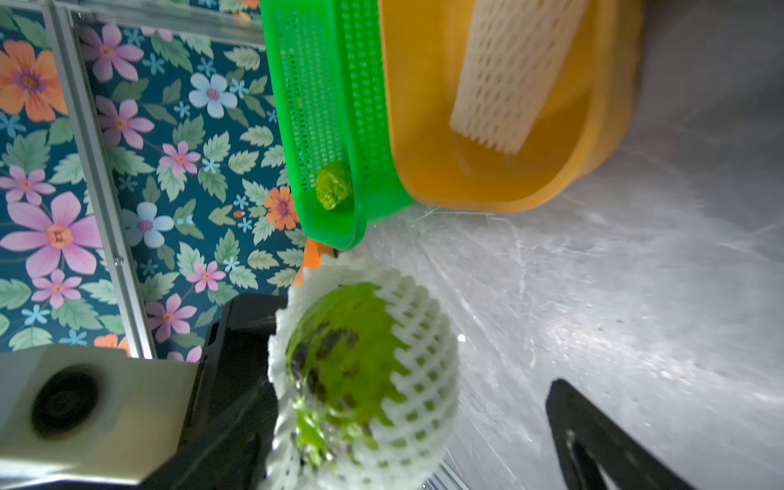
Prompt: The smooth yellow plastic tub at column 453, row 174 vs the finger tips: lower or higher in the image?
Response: higher

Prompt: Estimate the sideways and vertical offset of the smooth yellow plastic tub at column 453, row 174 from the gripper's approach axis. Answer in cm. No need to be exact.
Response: right by 4, up by 3

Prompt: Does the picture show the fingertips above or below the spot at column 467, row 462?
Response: above

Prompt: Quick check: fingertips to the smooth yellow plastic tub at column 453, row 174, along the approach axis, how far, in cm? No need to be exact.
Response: 17

